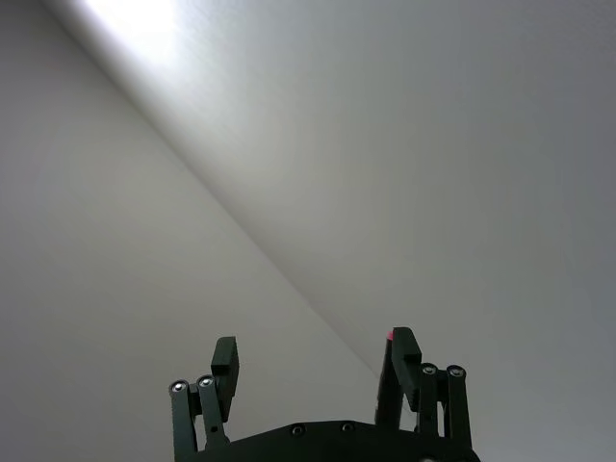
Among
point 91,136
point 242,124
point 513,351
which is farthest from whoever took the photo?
point 91,136

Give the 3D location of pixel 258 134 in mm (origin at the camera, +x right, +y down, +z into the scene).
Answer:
(-69, -144, 562)

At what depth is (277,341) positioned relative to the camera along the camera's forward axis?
954 mm

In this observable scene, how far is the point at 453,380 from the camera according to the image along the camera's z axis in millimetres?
144

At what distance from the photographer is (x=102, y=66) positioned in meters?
0.96

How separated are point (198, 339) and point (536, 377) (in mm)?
715

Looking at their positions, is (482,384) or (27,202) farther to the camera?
(27,202)

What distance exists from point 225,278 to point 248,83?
0.58 metres

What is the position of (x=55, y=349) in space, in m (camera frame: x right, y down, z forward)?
(-0.531, 0.253, 0.800)

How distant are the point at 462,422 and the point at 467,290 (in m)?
0.30

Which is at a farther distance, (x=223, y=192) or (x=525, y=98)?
(x=223, y=192)

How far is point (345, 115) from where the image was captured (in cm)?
37.7

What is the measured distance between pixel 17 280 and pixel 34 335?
0.12 metres

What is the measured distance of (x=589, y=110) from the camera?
0.21 m

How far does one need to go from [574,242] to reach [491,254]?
7.7 centimetres

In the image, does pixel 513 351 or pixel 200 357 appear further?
pixel 200 357

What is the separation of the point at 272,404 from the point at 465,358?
555mm

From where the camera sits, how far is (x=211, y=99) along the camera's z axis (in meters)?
0.61

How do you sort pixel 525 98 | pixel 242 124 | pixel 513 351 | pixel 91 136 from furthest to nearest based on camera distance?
pixel 91 136
pixel 242 124
pixel 513 351
pixel 525 98

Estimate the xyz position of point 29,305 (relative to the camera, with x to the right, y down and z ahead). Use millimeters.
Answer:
(-591, 159, 806)

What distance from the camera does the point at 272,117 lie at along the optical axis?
49.9 centimetres

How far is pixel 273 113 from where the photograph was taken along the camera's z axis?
48.8 cm

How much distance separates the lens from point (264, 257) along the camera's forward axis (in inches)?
38.96
